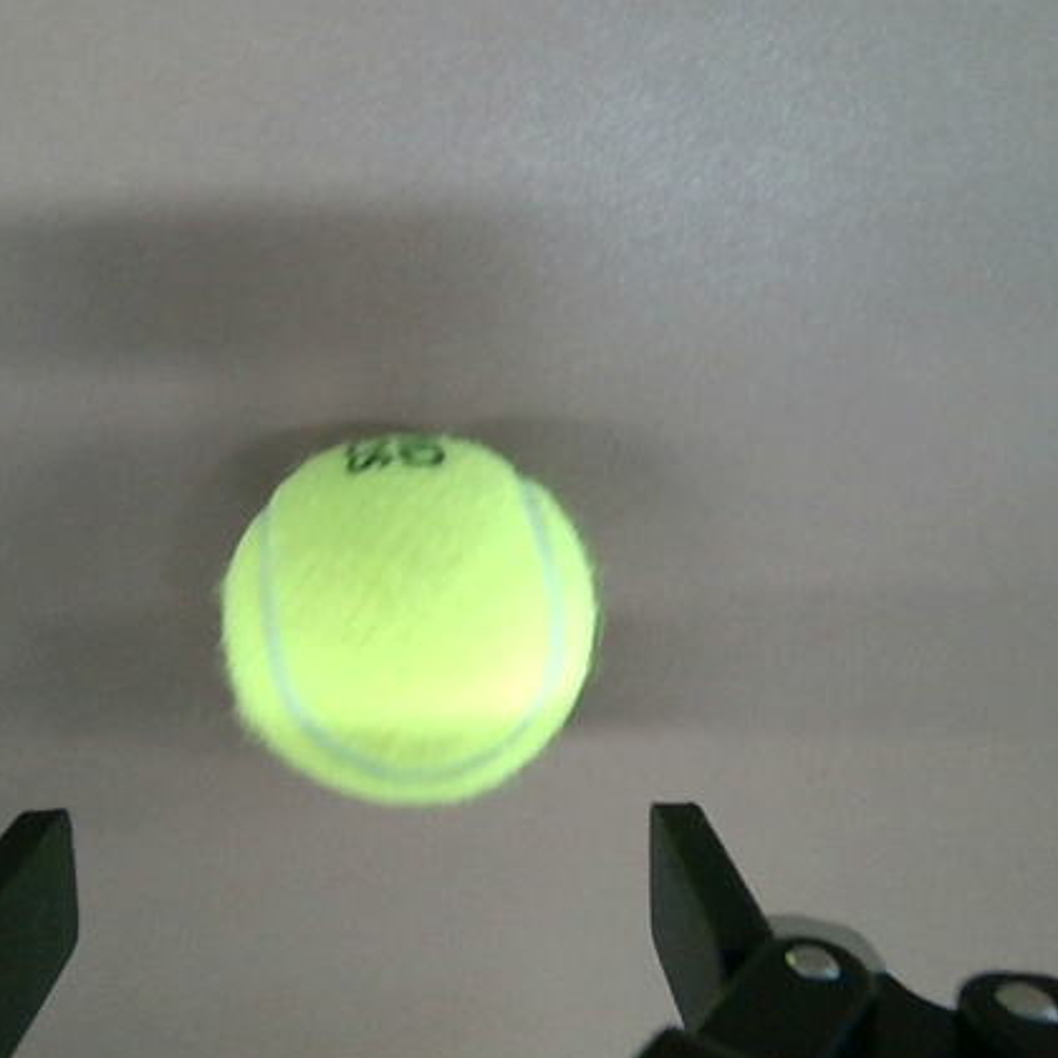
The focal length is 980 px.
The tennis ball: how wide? 0.066 m
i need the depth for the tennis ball 0.158 m
